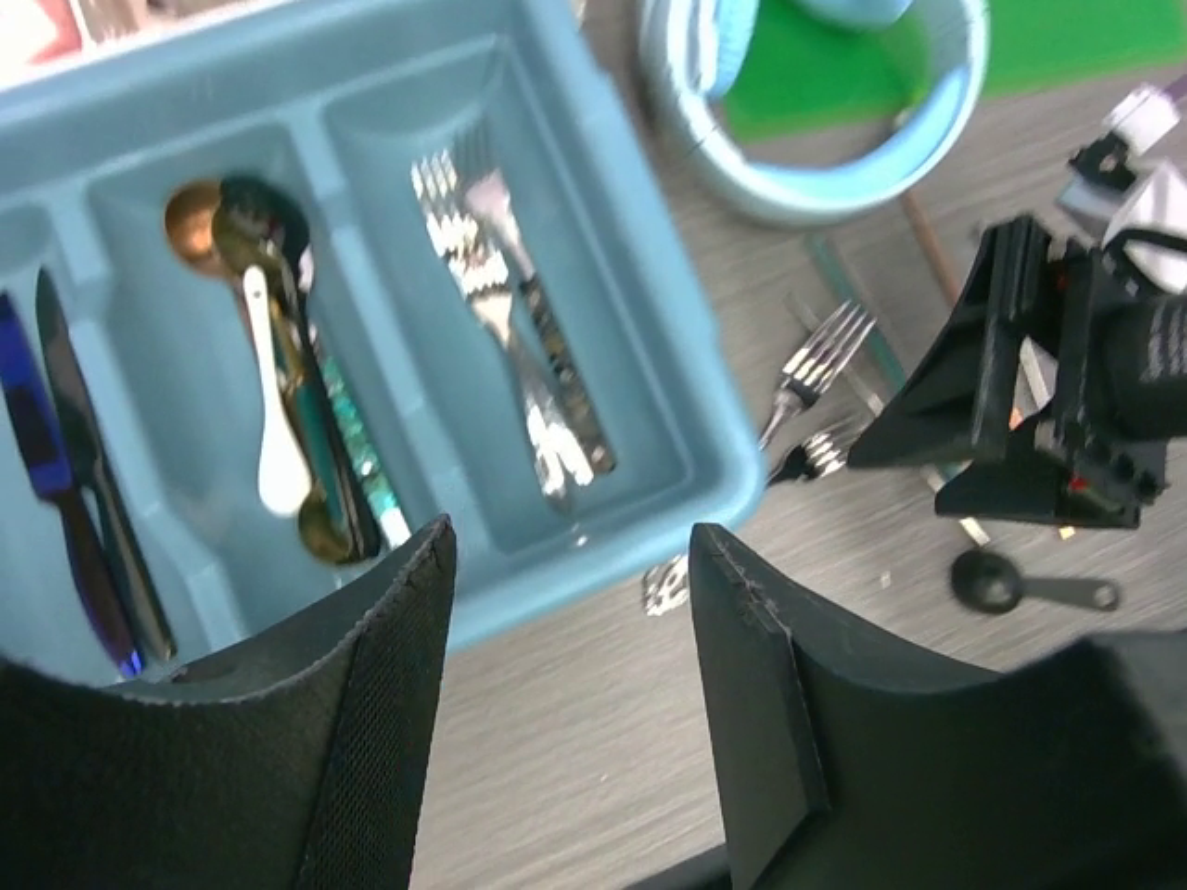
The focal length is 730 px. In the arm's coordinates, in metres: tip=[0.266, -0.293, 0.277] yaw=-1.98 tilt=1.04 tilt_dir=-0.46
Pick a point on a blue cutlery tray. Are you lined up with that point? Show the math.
Blue cutlery tray: at (319, 97)
Going straight down, the gripper lands at: (548, 553)
Error right in the image ≈ -0.115 m
Error up in the image ≈ 0.222 m
Image right, in the arm's axes = (cos(yaw), sin(yaw)) = (cos(-1.98), sin(-1.98)) = (-0.398, -0.917)
Image up, in the arm's axes = (-sin(yaw), cos(yaw)) = (0.917, -0.398)
Move = error right * image right + error up * image up = -0.115 * (-0.398, -0.917) + 0.222 * (0.917, -0.398) = (0.249, 0.017) m
Goal = tip + move = (0.266, -0.293) + (0.249, 0.017) = (0.515, -0.276) m
Distance to move = sqrt(0.249^2 + 0.017^2) = 0.250 m
Lined up (within 0.02 m)? 0.250 >= 0.02, so no
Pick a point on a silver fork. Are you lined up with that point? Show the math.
Silver fork: at (479, 269)
Going straight down, the gripper lands at: (548, 553)
Error right in the image ≈ -0.037 m
Error up in the image ≈ 0.154 m
Image right, in the arm's axes = (cos(yaw), sin(yaw)) = (cos(-1.98), sin(-1.98)) = (-0.398, -0.917)
Image up, in the arm's axes = (-sin(yaw), cos(yaw)) = (0.917, -0.398)
Move = error right * image right + error up * image up = -0.037 * (-0.398, -0.917) + 0.154 * (0.917, -0.398) = (0.156, -0.027) m
Goal = tip + move = (0.266, -0.293) + (0.156, -0.027) = (0.422, -0.320) m
Distance to move = sqrt(0.156^2 + (-0.027)^2) = 0.158 m
Lined up (within 0.02 m)? 0.158 >= 0.02, so no
